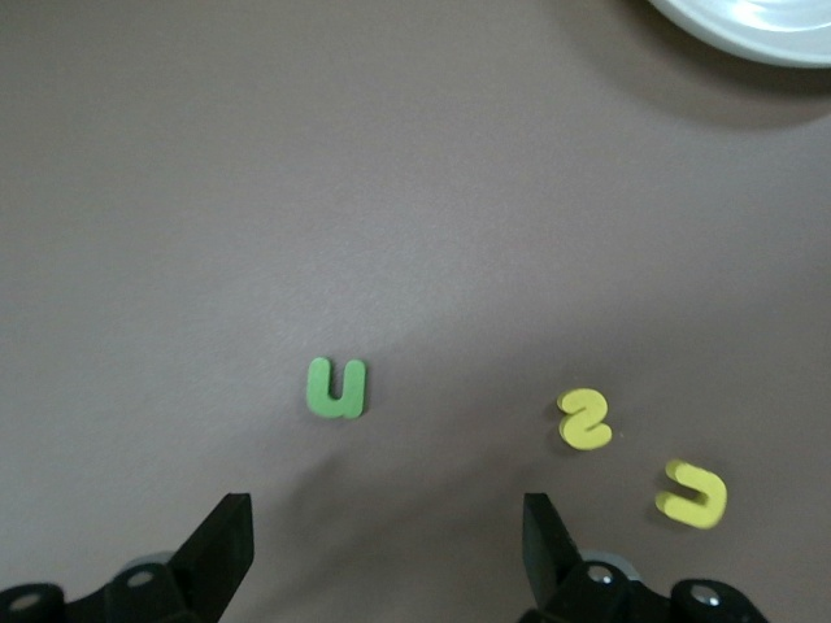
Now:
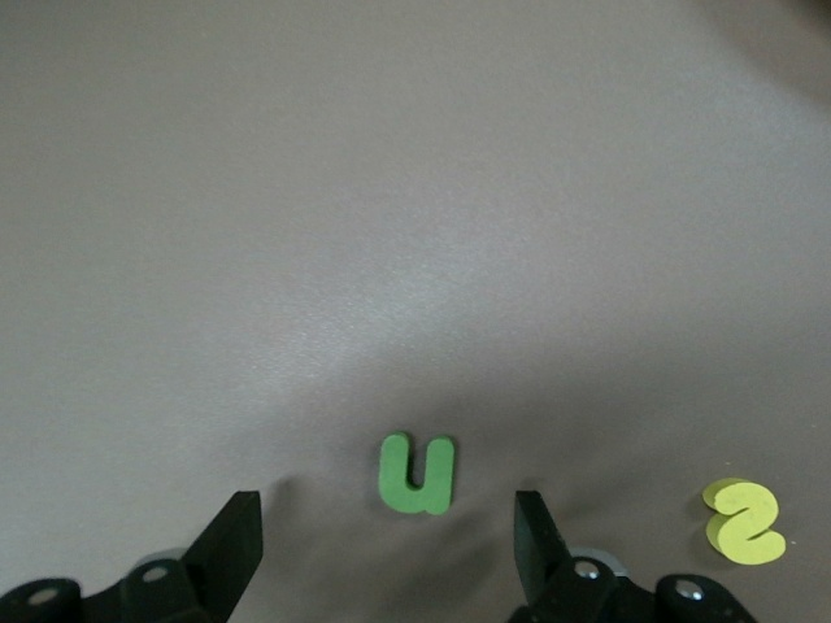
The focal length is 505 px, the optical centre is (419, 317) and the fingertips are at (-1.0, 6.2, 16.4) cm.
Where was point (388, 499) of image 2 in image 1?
[314, 407]
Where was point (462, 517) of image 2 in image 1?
[373, 422]
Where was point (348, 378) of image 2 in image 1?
[284, 315]
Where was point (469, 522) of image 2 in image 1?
[379, 427]
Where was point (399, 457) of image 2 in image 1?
[322, 376]
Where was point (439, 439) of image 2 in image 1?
[354, 361]
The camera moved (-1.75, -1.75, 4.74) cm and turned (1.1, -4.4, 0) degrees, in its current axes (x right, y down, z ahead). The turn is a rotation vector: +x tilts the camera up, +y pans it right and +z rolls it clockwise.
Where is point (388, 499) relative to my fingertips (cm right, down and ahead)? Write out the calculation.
Same point in image 1: (314, 407)
Lens distortion: small
With the camera's turn undone = (314, 407) rotated by (-1.1, 4.4, 0) degrees = (354, 416)
Shift in y = 416 - 499 = -83 px
Pixels from centre = 416 - 317 = 99 px
Depth = (focal length · move down - pixels from centre · move ahead) / shift = (505 · (-1.75) - 99 · 4.74) / (-83) = (-883.75 - 469.26) / (-83) = -1353.01 / (-83) = 16.3 cm
Right of the camera = (x - centre x) · depth / focal length = (388 - 419) · 16.3 / 505 = -1.0 cm
Down from the camera = (y - centre y) · depth / focal length = (499 - 317) · 16.3 / 505 = 5.9 cm
Offset = (right, down, depth) - fingertips = (-1.0, 5.9, 16.3) - (-1.0, 6.2, 16.4) = (0.0, -0.3, -0.1) cm
Between the fingers? yes
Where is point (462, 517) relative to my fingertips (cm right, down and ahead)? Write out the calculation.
Same point in image 1: (373, 422)
Lens distortion: small
With the camera's turn undone = (373, 422) rotated by (-1.1, 4.4, 0) degrees = (412, 432)
Shift in y = 432 - 517 = -85 px
Pixels from centre = 432 - 317 = 115 px
Depth = (focal length · move down - pixels from centre · move ahead) / shift = (505 · (-1.75) - 115 · 4.74) / (-85) = (-883.75 - 545.1) / (-85) = -1428.85 / (-85) = 16.8 cm
Right of the camera = (x - centre x) · depth / focal length = (462 - 419) · 16.8 / 505 = 1.4 cm
Down from the camera = (y - centre y) · depth / focal length = (517 - 317) · 16.8 / 505 = 6.7 cm
Offset = (right, down, depth) - fingertips = (1.4, 6.7, 16.8) - (-1.0, 6.2, 16.4) = (2.4, 0.5, 0.4) cm
Between the fingers? maybe
